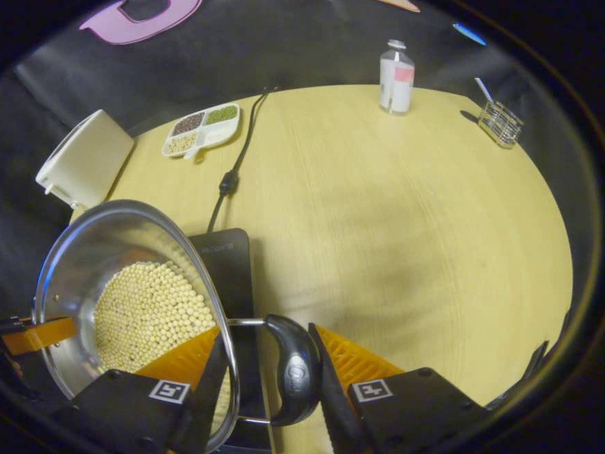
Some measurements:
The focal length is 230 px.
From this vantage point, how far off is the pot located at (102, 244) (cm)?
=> Its depth is about 16.0 cm.
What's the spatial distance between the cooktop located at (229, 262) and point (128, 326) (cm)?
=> Just about 13.7 cm.
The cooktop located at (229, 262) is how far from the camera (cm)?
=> Estimated at 17.9 cm.
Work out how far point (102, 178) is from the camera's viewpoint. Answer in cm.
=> Looks like 29.1 cm.
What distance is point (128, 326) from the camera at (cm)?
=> 14.9 cm or so.
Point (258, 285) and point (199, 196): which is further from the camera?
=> It's point (199, 196).
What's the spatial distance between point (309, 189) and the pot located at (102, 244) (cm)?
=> That's roughly 25.9 cm.
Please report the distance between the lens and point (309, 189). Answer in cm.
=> Its depth is about 28.4 cm.
